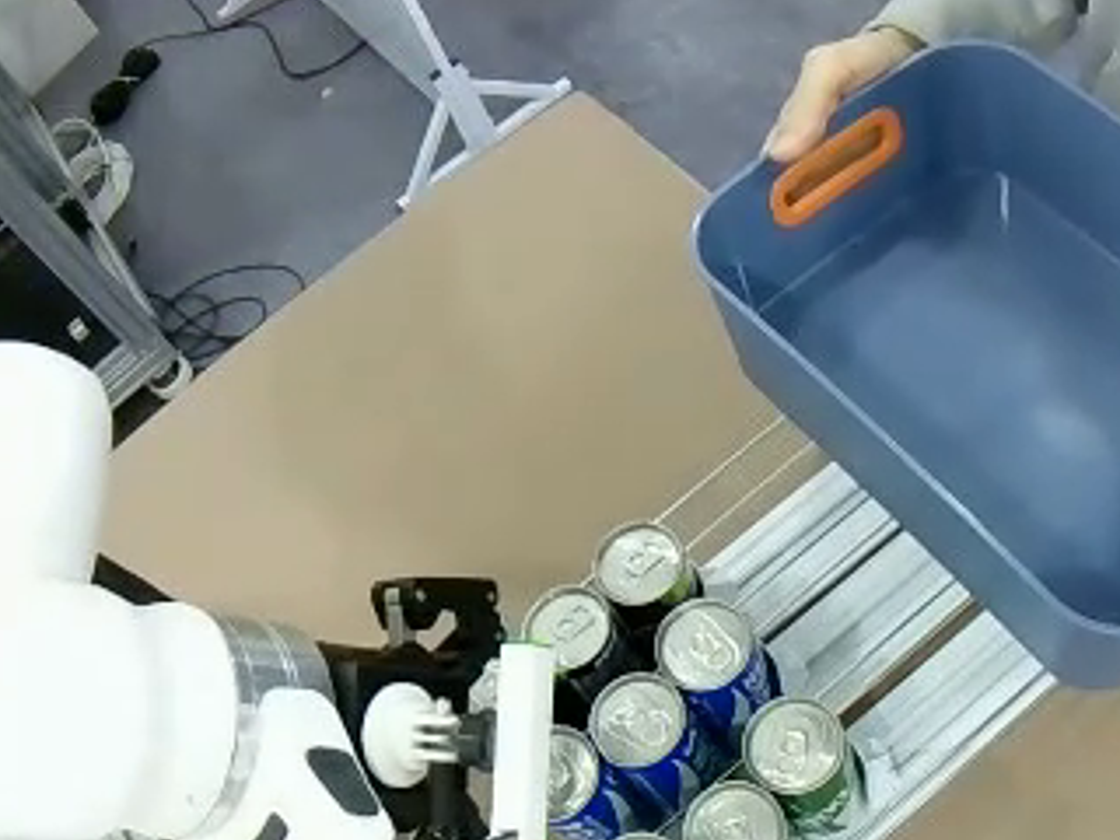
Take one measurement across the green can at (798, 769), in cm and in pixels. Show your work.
True span ≈ 4.7 cm
Edges: (771, 793), (843, 732)
Span in pixels = √((843 - 771)² + (793 - 732)²) = 94 px
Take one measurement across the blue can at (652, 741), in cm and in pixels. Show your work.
True span ≈ 4.7 cm
Edges: (617, 770), (688, 714)
Span in pixels = √((688 - 617)² + (770 - 714)²) = 90 px
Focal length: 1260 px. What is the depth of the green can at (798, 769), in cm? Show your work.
Depth = focal length · true span / span in pixels = 1260 · 4.7 / 94 = 63.0 cm
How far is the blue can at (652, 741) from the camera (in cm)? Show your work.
Depth = focal length · true span / span in pixels = 1260 · 4.7 / 90 = 65.8 cm
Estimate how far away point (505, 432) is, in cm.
90.0
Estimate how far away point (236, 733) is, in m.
0.415
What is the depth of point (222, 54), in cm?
249.3
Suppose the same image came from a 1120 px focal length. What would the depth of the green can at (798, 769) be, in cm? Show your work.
Depth = focal length · true span / span in pixels = 1120 · 4.7 / 94 = 56.0 cm
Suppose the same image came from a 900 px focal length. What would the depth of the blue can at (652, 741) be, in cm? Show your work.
Depth = focal length · true span / span in pixels = 900 · 4.7 / 90 = 47.0 cm
